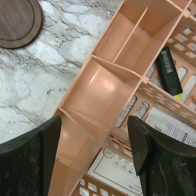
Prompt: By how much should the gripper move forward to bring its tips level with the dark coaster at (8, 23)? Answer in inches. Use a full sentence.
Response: Ignoring sideways offset, the dark coaster at (8, 23) is ahead of the fingertips along the gripper's pointing direction by 5.8 inches.

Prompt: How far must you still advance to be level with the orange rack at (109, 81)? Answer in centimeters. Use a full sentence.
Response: To be level with the orange rack at (109, 81), the gripper must still advance 7.9 centimeters.

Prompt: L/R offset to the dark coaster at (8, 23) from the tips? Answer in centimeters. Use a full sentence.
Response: The left/right gap between the gripper fingers and the dark coaster at (8, 23) measures 12.2 centimeters left.

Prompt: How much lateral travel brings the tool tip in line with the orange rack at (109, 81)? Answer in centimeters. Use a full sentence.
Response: Taken left-right from the claw, the orange rack at (109, 81) is located 1.9 centimeters right.

